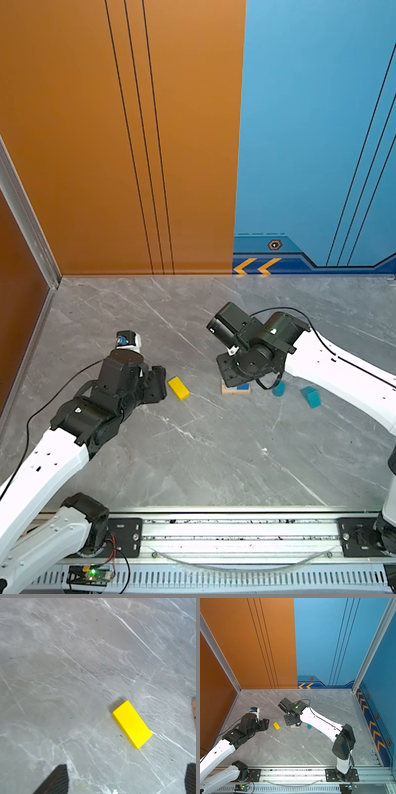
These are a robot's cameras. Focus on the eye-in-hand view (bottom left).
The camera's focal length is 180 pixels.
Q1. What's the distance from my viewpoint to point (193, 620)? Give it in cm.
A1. 34.5

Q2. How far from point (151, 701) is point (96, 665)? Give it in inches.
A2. 4.3

